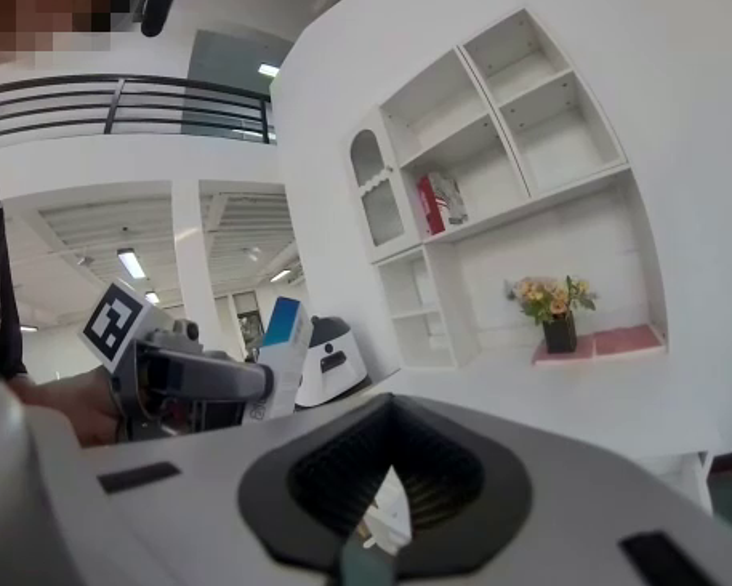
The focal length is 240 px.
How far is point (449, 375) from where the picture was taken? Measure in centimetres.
Approximately 85.0 cm.
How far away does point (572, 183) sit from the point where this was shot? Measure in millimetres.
Approximately 463 mm.
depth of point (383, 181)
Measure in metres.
Approximately 0.933 m.
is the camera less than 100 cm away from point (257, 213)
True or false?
False.
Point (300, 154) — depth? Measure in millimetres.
Approximately 1809 mm.
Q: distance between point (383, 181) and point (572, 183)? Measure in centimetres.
Approximately 68.7 cm.
